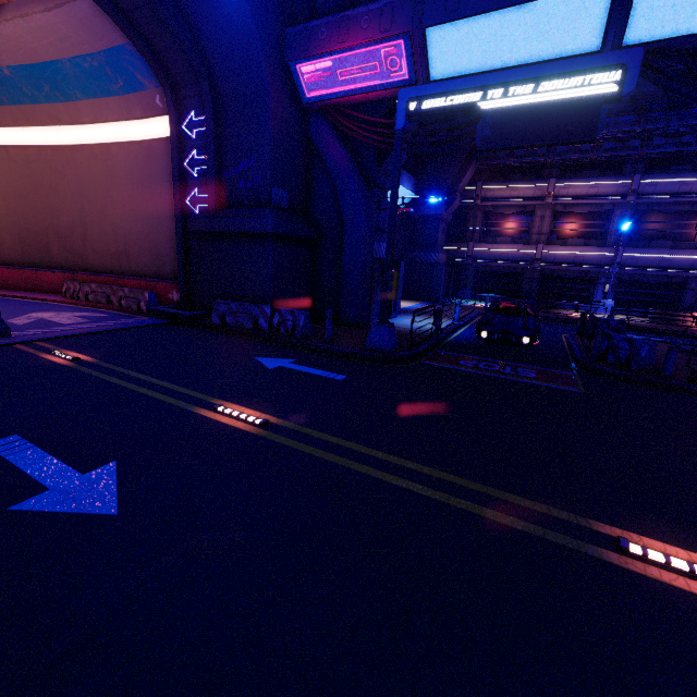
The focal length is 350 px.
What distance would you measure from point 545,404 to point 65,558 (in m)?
8.43

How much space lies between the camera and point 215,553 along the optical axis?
3.42 metres

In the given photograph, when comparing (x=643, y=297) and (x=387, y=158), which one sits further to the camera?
(x=643, y=297)

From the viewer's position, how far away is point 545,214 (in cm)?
2655

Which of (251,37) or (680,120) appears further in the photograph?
(680,120)

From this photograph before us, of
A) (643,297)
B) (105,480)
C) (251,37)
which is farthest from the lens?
(643,297)

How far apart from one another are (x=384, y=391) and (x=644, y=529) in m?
4.86

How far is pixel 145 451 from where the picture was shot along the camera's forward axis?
5.07 m

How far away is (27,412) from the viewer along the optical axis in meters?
6.03

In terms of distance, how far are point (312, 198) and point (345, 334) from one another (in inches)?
253

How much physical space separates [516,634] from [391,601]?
102 cm

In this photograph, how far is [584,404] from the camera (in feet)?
26.1

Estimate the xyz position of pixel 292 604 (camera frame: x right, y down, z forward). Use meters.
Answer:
(-0.48, 2.18, 2.96)

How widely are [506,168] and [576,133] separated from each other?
23198 millimetres

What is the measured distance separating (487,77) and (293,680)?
37.3 ft

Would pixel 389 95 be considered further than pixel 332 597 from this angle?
Yes

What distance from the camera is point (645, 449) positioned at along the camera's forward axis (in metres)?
6.05

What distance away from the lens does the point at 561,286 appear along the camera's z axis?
27422 mm

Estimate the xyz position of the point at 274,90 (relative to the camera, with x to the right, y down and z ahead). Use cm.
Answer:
(-261, -914, 1237)

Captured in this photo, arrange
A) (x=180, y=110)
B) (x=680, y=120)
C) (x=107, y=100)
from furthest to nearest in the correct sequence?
(x=680, y=120)
(x=107, y=100)
(x=180, y=110)

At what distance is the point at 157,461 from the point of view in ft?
15.9

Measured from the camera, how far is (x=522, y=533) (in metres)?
3.94

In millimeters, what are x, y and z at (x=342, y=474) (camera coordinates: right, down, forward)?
(-83, 1738, 4816)
